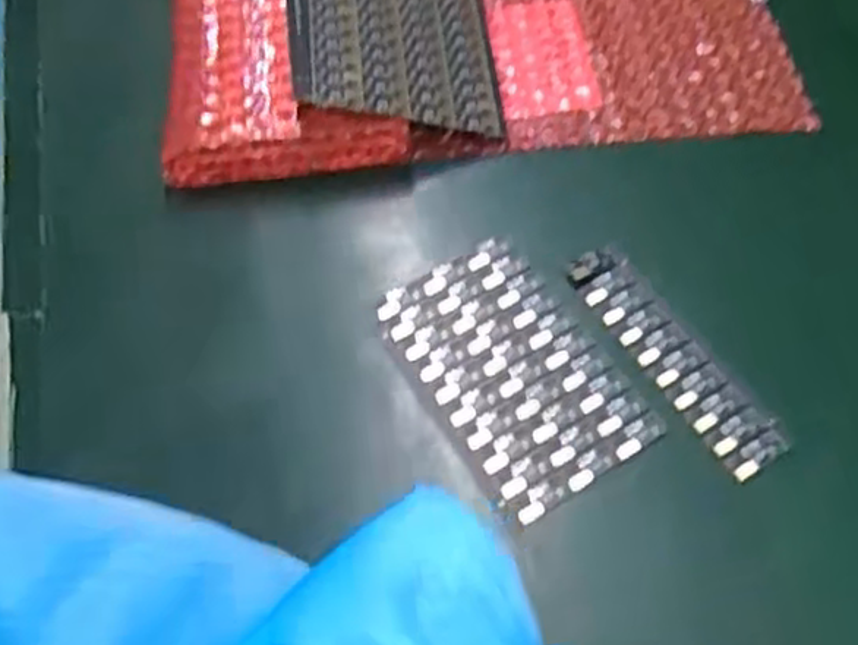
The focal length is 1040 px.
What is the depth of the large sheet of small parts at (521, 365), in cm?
37.1
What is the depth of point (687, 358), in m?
0.370
